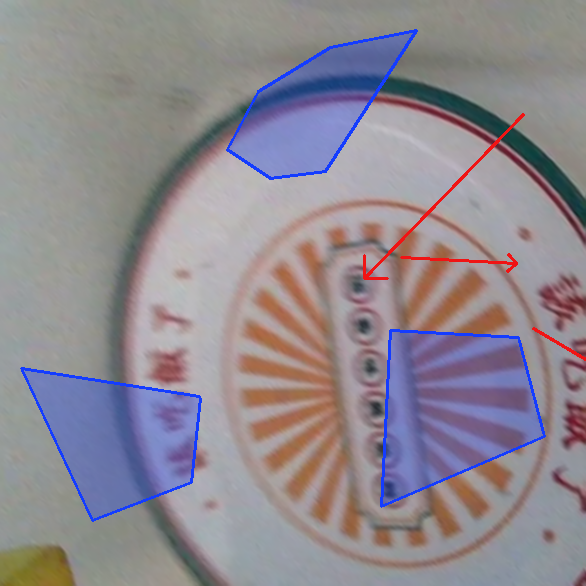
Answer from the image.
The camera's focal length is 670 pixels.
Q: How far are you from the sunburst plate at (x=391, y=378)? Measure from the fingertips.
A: Around 11.2 centimetres, I'd say.
